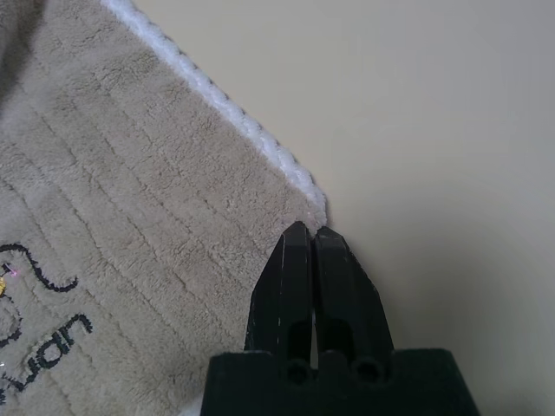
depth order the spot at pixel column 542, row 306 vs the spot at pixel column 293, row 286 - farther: The spot at pixel column 542, row 306.
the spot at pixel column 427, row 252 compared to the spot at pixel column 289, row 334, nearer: The spot at pixel column 289, row 334.
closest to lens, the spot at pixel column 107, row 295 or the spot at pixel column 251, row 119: The spot at pixel column 107, row 295.
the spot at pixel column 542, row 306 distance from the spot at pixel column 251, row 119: 13.0 cm.
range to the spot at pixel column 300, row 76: 14.8 cm.
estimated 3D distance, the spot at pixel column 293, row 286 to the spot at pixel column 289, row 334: 1.5 cm.
